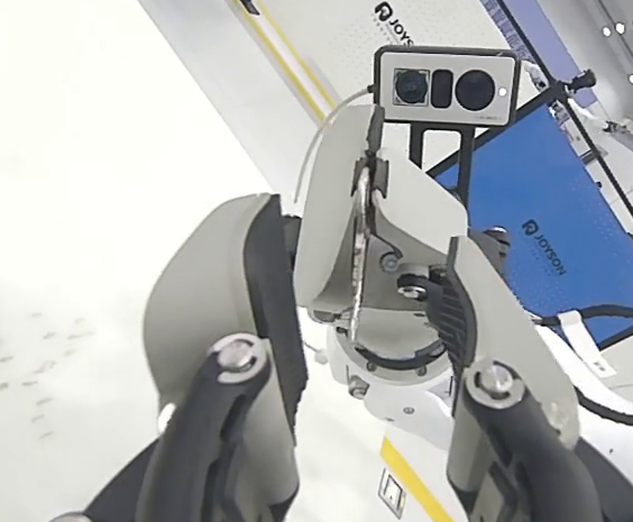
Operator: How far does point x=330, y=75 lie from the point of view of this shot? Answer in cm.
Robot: Depth: 313.9 cm.
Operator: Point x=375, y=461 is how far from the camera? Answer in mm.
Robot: It's about 558 mm away.
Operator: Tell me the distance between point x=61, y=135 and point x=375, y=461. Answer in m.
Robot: About 0.418 m apart.
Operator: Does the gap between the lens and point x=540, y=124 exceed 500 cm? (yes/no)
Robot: No
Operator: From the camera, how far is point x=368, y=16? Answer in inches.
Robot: 115.1 in or so.
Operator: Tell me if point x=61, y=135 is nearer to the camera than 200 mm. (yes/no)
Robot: No
